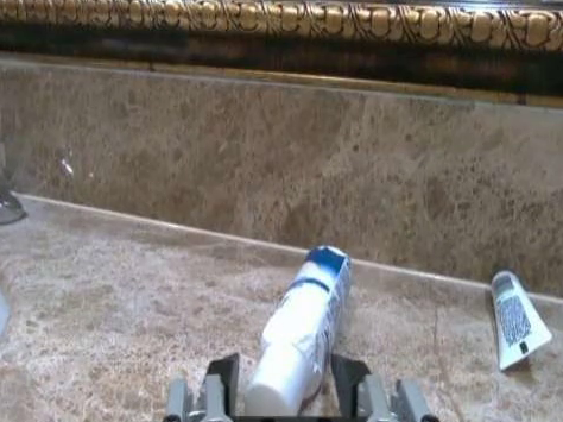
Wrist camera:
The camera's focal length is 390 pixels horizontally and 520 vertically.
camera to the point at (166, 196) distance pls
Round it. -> About 0.40 m
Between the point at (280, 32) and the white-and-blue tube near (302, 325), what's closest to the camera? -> The white-and-blue tube near (302, 325)
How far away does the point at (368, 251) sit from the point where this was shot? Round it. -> About 0.37 m
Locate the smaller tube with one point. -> (517, 317)
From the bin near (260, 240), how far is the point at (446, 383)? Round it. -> Not in frame
